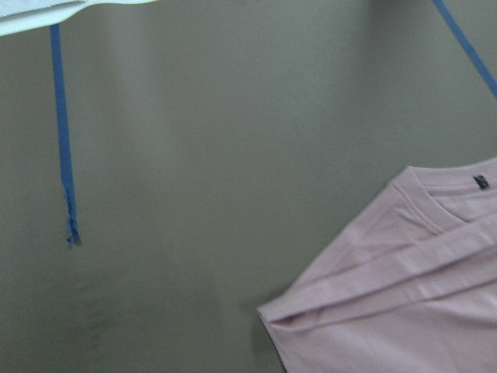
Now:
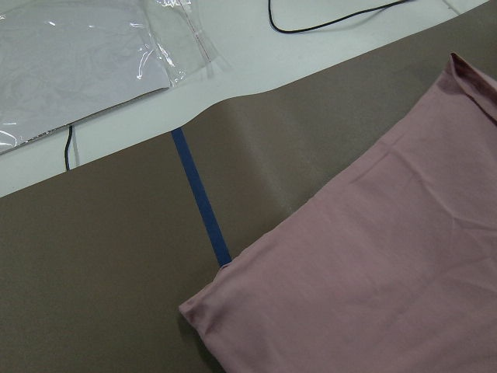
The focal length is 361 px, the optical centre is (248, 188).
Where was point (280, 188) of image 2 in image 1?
[123, 77]
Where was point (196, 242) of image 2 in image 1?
[44, 109]
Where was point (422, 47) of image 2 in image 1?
out of view
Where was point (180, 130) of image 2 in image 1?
[56, 23]
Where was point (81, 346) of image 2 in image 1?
out of view
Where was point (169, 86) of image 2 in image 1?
out of view
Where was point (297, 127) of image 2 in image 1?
[151, 33]
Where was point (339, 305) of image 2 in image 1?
[139, 163]
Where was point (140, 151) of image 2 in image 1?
[19, 35]
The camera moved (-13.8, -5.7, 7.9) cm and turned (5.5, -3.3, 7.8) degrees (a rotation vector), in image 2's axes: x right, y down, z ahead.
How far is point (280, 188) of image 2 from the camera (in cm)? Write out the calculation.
Match in image 1: (123, 77)
Lens distortion: small
Without the rotation = (123, 77) rotated by (-5.5, 3.3, -7.8) degrees = (137, 131)
Disparity in x = 137 - 280 = -143 px
Pixels from centre = 137 - 248 = -111 px
Depth = (focal length · move right - pixels from centre · move ahead) / disparity = (361 · (-13.8) - (-111) · 7.9) / (-143) = (-4981.8 - (-876.9)) / (-143) = -4104.9 / (-143) = 28.7 cm
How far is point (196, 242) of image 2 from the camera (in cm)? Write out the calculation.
Match in image 1: (44, 109)
Lens distortion: small
Without the rotation = (44, 109) rotated by (-5.5, 3.3, -7.8) degrees = (67, 172)
Disparity in x = 67 - 196 = -129 px
Pixels from centre = 67 - 248 = -181 px
Depth = (focal length · move right - pixels from centre · move ahead) / disparity = (361 · (-13.8) - (-181) · 7.9) / (-129) = (-4981.8 - (-1429.9)) / (-129) = -3551.9 / (-129) = 27.5 cm
